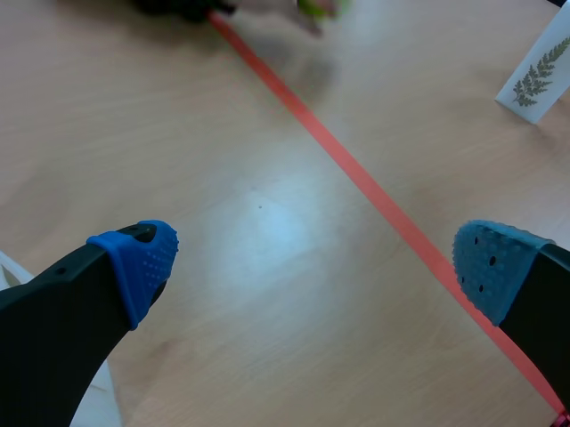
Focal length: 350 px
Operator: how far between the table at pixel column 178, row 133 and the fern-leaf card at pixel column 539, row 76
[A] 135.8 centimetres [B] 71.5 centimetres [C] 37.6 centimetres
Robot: [C] 37.6 centimetres
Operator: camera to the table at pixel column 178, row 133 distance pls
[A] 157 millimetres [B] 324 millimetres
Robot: [B] 324 millimetres
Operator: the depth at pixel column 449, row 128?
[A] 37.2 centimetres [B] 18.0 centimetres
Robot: [A] 37.2 centimetres
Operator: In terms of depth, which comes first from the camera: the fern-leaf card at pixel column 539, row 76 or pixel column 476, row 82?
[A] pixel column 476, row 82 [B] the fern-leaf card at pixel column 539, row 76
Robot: [B] the fern-leaf card at pixel column 539, row 76
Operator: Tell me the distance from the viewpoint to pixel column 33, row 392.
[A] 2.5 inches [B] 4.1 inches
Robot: [A] 2.5 inches
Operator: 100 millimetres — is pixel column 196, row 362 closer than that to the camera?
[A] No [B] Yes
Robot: [A] No
